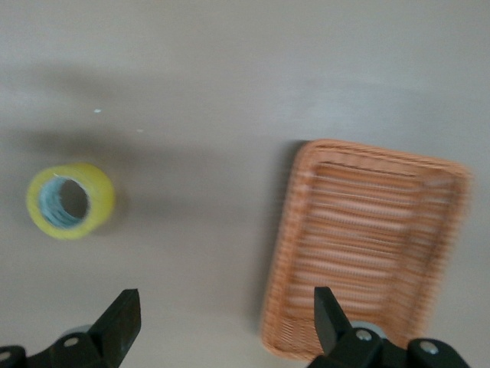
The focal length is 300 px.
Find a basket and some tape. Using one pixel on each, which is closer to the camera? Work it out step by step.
Basket: at (371, 215), depth ≈ 46.2 cm
Tape: at (47, 210), depth ≈ 41.8 cm
Depths: 41.8 < 46.2
Closer: tape
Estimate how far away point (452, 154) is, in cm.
45.1
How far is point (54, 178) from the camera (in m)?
0.41
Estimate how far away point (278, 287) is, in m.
0.42
